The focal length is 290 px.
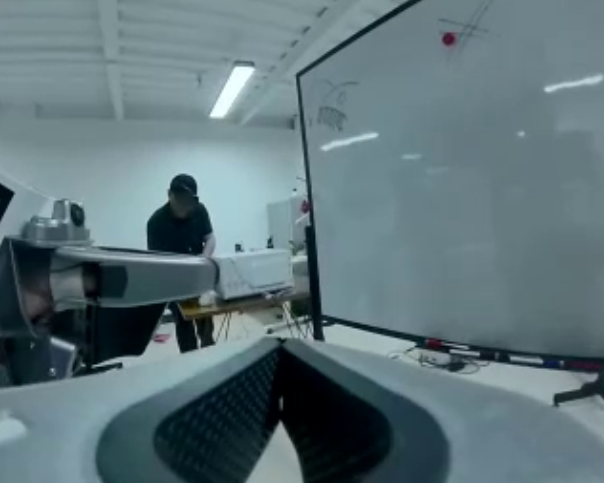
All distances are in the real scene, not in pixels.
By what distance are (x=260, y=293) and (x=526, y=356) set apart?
1.43 meters

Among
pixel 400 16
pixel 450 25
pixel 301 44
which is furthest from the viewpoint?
pixel 301 44

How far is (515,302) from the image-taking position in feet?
1.78

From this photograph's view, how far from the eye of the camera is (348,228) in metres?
0.88

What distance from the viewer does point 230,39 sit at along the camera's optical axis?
2212mm

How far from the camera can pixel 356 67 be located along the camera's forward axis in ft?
2.52

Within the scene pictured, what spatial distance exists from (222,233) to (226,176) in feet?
2.64

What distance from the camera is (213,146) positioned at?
3.77 meters

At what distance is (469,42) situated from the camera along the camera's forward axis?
0.52 m

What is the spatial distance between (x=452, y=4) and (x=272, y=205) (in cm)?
363.1

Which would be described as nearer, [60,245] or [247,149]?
[60,245]

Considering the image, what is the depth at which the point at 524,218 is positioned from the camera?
0.51 meters

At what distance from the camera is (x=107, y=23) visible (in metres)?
1.52

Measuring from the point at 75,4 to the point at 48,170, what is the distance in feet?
7.34

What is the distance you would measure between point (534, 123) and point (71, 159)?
424.3cm

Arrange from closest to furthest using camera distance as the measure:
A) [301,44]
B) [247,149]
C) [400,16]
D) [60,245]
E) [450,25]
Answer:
[60,245] < [450,25] < [400,16] < [301,44] < [247,149]

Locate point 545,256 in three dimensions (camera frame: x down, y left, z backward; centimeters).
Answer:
(4.6, -48.0, -48.8)

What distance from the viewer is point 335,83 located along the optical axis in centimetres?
83.8

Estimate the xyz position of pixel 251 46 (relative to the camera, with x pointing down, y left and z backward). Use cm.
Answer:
(-187.4, 47.8, -236.3)

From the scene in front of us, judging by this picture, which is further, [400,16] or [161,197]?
[161,197]

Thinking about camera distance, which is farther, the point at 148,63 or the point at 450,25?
the point at 148,63

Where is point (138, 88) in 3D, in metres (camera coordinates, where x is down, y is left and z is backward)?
(-1.768, 1.944, -2.798)

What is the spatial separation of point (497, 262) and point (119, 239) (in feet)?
12.37
